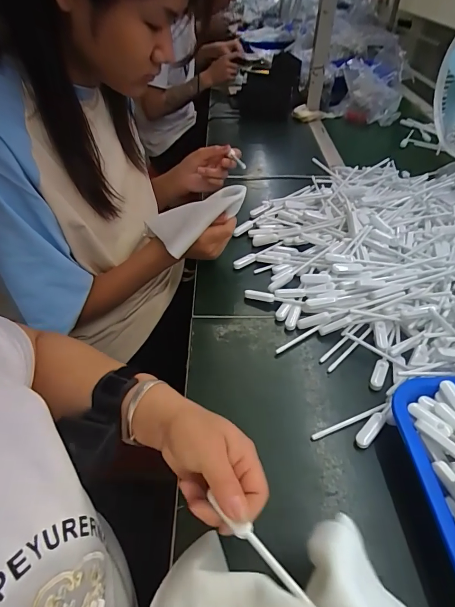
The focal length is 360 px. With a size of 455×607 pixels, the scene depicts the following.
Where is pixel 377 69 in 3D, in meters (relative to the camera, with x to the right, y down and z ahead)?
(0.471, -0.731, 1.122)

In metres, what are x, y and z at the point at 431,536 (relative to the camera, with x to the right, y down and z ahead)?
(0.192, 0.219, 0.338)

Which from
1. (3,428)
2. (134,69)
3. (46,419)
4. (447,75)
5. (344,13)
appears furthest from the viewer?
(344,13)

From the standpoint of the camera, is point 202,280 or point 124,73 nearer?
point 124,73

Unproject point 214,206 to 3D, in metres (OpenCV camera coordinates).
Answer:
(-0.018, -0.130, 0.485)

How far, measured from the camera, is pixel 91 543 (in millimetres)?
268

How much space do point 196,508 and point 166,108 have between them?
5.315 ft

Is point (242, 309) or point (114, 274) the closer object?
point (242, 309)

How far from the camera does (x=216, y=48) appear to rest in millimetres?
1452

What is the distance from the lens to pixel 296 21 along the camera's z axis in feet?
5.609

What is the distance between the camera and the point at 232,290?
1.783 feet

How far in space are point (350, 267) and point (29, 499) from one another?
0.466 meters

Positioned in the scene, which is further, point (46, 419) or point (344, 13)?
point (344, 13)

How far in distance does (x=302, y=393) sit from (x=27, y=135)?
0.463 m

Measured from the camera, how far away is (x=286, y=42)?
6.575 feet

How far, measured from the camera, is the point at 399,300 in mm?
473

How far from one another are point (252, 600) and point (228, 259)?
443 mm

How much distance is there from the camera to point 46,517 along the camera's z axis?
245 millimetres

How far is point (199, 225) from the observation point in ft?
1.619

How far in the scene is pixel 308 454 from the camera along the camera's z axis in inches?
14.71

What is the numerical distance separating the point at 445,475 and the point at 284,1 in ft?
6.440

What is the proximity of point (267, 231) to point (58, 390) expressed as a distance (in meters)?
0.435

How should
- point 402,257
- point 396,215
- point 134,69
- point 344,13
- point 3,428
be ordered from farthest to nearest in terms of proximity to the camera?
point 344,13 → point 396,215 → point 402,257 → point 134,69 → point 3,428
